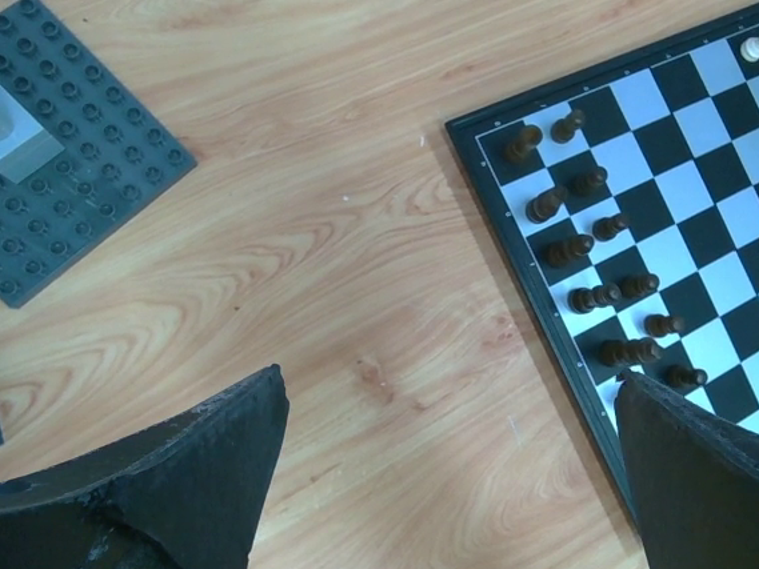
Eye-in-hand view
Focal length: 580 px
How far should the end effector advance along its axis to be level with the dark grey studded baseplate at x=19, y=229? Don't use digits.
Fifteen centimetres

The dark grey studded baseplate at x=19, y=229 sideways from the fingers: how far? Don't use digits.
Left: twenty-four centimetres

